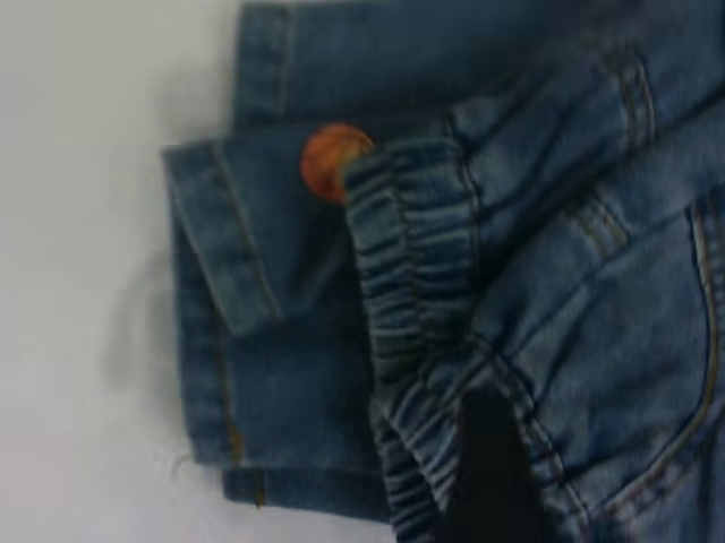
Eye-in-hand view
**Question:** Give me the range from the camera to the spot at 74,309. (Unit: centimeters) Number only.
**Answer:** 26.6

**Question:** Taking 60 cm as the threshold, is the spot at 49,337 beyond it from the camera? Reply YES or NO.
**Answer:** NO.

**Question:** Say how far the spot at 258,494 is from the spot at 74,309. (Unit: centimeters) Number only.
**Answer:** 10.0

**Question:** Let me know the depth of the spot at 20,441. (Unit: centimeters) Number only.
**Answer:** 27.0

**Question:** I want to know how far the spot at 27,492 is from the camera. (Unit: centimeters) Number only.
**Answer:** 27.2

